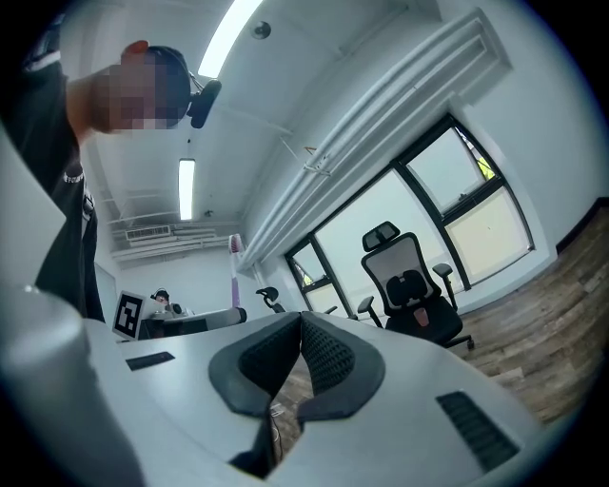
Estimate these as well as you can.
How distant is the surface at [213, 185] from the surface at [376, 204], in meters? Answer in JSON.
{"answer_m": 2.907}
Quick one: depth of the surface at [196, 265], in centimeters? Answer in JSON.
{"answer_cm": 273.4}
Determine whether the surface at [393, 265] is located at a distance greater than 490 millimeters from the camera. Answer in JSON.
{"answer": true}
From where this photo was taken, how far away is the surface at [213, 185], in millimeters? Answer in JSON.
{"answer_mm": 2468}
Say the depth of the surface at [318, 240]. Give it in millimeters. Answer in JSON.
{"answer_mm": 2566}
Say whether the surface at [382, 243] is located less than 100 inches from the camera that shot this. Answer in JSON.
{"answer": true}
